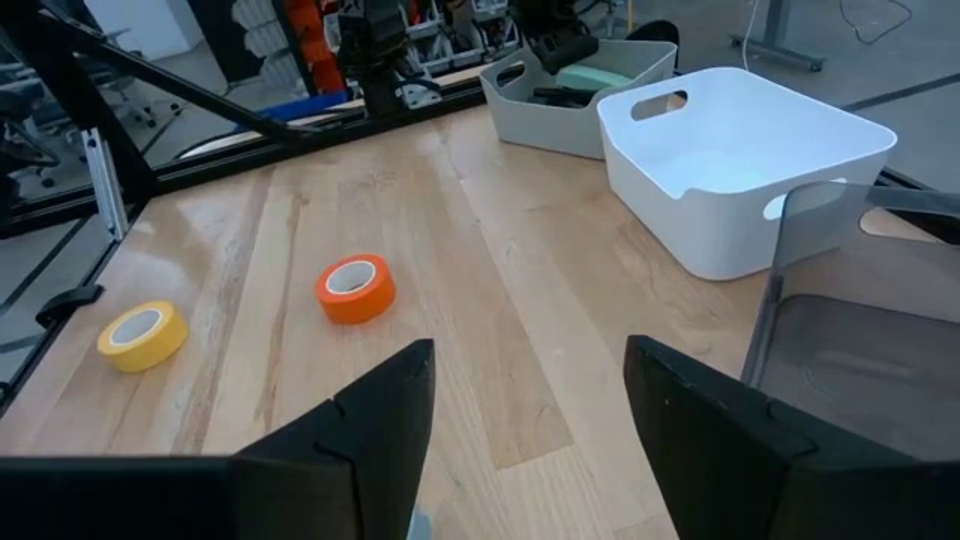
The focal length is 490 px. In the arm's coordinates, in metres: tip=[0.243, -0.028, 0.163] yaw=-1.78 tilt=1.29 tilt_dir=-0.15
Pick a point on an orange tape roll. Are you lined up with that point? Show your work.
Orange tape roll: at (354, 290)
Spot straight below the gripper: below the image
Error right in the image ~ -0.141 m
Error up in the image ~ 0.221 m
Image right, in the arm's axes = (cos(yaw), sin(yaw)) = (cos(-1.78), sin(-1.78)) = (-0.208, -0.978)
Image up, in the arm's axes = (-sin(yaw), cos(yaw)) = (0.978, -0.208)
Move = error right * image right + error up * image up = -0.141 * (-0.208, -0.978) + 0.221 * (0.978, -0.208) = (0.245, 0.092) m
Target = tip + move = (0.243, -0.028) + (0.245, 0.092) = (0.488, 0.064) m
Length of the move = sqrt(0.245**2 + 0.092**2) = 0.262 m
Lined up (within 0.02 m)? 0.262 >= 0.02, so no
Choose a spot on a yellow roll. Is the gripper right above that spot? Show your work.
Yellow roll: at (141, 338)
Spot straight below the gripper: below the image
Error right in the image ~ -0.320 m
Error up in the image ~ 0.201 m
Image right, in the arm's axes = (cos(yaw), sin(yaw)) = (cos(-1.78), sin(-1.78)) = (-0.208, -0.978)
Image up, in the arm's axes = (-sin(yaw), cos(yaw)) = (0.978, -0.208)
Move = error right * image right + error up * image up = -0.320 * (-0.208, -0.978) + 0.201 * (0.978, -0.208) = (0.263, 0.271) m
Target = tip + move = (0.243, -0.028) + (0.263, 0.271) = (0.506, 0.243) m
Length of the move = sqrt(0.263**2 + 0.271**2) = 0.378 m
Lined up (within 0.02 m)? 0.378 >= 0.02, so no
